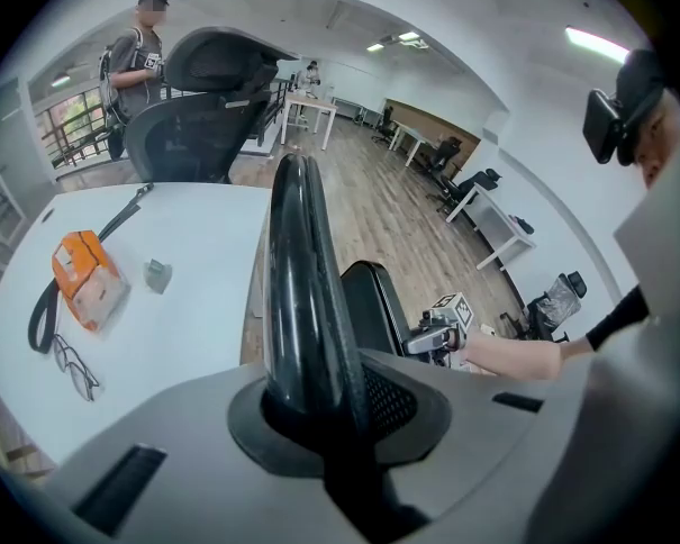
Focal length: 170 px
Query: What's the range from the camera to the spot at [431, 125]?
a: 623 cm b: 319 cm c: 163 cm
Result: b
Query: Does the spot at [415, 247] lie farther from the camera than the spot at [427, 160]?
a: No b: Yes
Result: a
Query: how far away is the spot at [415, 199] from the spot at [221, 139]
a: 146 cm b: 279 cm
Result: b
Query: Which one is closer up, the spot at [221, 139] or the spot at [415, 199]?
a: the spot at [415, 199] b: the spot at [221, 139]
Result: b
